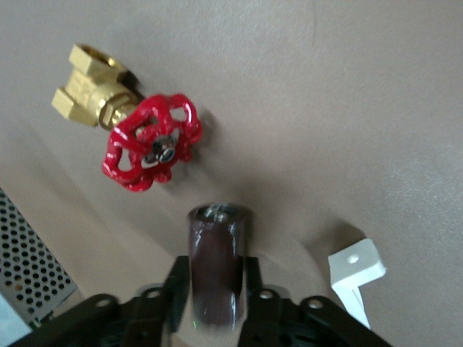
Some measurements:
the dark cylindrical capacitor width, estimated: 3 centimeters
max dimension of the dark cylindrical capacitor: 6 centimeters
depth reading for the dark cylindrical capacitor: 13 centimeters
